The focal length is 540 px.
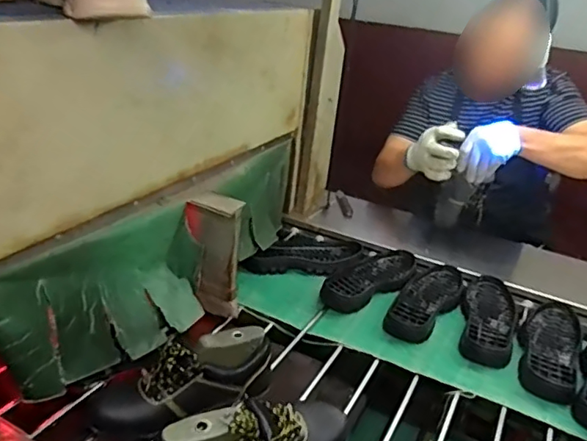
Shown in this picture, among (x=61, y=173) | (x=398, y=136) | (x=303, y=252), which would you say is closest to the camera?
(x=61, y=173)

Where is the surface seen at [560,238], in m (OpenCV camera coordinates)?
(1.173, 0.079, 2.401)

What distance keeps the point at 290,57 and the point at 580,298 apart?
37.44 inches

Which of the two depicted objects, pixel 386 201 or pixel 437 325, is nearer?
pixel 437 325

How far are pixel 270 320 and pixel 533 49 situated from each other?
86.1 cm

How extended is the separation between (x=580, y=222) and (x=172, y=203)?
201.9cm

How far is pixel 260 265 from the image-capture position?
1.13 meters

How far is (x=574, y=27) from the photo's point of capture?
232.3cm

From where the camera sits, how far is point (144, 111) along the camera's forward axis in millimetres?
787

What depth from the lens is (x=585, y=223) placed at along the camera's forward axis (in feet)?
7.60

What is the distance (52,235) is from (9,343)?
149 mm

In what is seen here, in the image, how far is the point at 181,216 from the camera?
0.91 m

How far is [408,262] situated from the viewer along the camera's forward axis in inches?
47.65

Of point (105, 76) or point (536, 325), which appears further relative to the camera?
point (536, 325)

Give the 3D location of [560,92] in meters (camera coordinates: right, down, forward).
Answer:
(0.655, -0.312, 1.337)

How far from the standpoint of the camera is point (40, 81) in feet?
1.98

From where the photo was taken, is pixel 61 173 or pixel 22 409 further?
pixel 22 409

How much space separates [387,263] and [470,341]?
28.5cm

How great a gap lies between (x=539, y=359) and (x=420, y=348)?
0.666ft

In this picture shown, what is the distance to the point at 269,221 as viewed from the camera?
3.899 ft

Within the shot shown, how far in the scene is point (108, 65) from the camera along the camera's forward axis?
2.256ft

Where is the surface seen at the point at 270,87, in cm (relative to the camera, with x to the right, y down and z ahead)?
(-4.7, -26.7, 108.1)

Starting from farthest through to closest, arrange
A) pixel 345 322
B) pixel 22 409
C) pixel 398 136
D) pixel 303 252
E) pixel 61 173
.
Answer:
pixel 398 136 > pixel 303 252 > pixel 345 322 > pixel 22 409 > pixel 61 173
